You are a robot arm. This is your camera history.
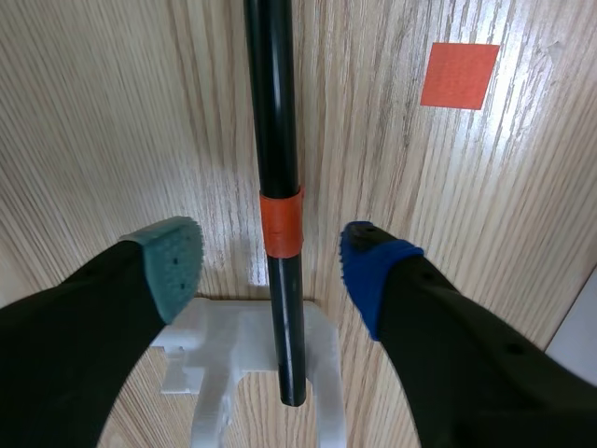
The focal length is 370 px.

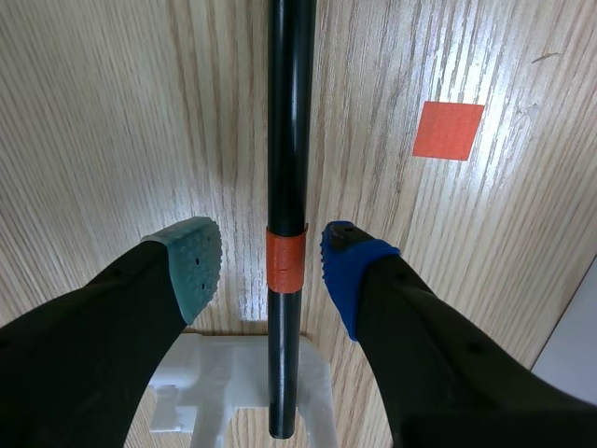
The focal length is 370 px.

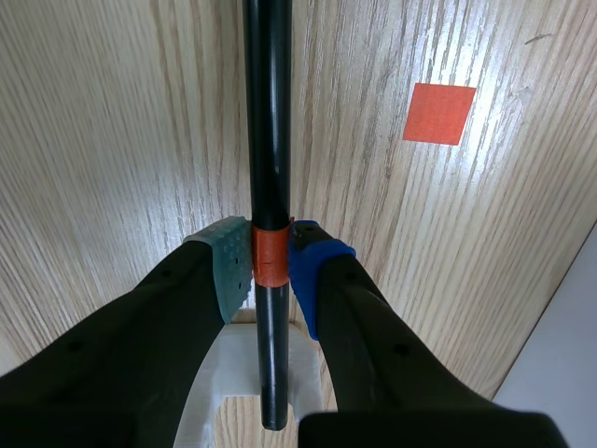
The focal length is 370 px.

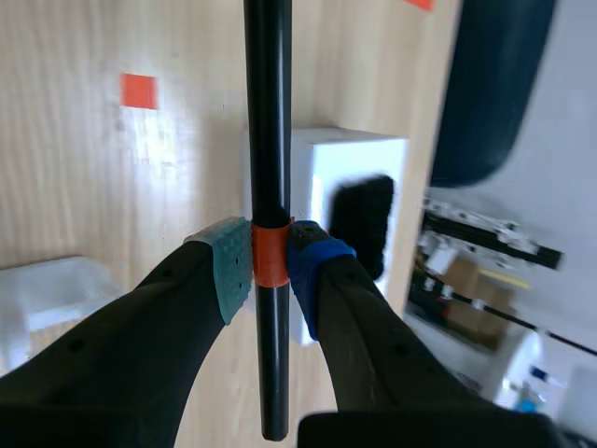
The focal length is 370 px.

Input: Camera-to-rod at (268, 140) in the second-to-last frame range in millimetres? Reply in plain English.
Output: 96 mm or so.
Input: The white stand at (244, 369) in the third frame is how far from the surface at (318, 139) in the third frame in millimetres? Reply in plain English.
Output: Somewhere around 106 mm.
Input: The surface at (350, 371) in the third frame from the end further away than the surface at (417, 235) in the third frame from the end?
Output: yes
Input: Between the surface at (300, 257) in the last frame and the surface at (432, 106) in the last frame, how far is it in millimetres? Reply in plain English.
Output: Close to 427 mm.
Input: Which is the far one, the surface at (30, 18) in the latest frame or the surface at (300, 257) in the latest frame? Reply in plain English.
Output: The surface at (30, 18) in the latest frame is the more distant one.
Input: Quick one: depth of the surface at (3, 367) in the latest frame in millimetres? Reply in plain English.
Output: Close to 211 mm.
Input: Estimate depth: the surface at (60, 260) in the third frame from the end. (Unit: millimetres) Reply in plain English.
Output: 144 mm or so.
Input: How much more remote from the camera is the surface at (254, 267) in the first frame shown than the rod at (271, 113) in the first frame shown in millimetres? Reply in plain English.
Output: My estimate is 63 mm.
